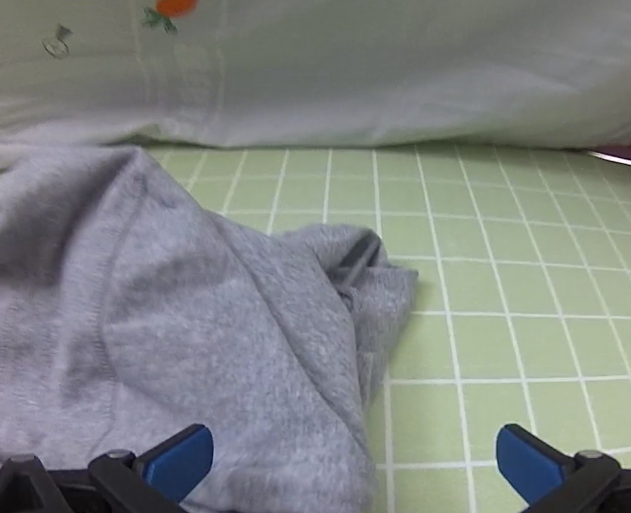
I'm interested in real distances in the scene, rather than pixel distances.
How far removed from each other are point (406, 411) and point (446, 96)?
0.856ft

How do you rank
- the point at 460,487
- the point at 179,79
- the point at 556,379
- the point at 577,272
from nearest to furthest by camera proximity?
1. the point at 460,487
2. the point at 556,379
3. the point at 577,272
4. the point at 179,79

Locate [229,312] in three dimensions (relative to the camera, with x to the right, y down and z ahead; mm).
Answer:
(-37, 23, 189)

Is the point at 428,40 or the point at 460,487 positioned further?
the point at 428,40

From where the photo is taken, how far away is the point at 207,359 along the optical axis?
0.181m

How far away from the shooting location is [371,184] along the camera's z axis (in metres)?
0.348

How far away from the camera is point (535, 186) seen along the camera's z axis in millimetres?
350

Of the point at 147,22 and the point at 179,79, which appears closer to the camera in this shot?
the point at 147,22

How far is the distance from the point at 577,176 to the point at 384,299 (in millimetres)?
262

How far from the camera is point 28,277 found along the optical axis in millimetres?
214

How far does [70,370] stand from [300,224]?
18.1 centimetres

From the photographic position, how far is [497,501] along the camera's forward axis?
0.169 m

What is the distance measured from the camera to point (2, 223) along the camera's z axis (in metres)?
0.191

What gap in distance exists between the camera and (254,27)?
0.318m

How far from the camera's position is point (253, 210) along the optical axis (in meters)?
0.330

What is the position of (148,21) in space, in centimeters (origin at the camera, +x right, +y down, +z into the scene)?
(-14.0, -19.7, 31.3)

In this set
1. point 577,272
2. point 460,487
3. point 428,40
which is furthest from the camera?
point 428,40

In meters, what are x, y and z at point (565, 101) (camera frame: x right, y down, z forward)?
(0.205, -0.139, 0.317)

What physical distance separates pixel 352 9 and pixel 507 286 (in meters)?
0.231

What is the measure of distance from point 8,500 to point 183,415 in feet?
0.396

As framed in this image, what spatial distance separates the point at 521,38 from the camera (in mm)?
291

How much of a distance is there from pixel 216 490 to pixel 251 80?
1.054ft
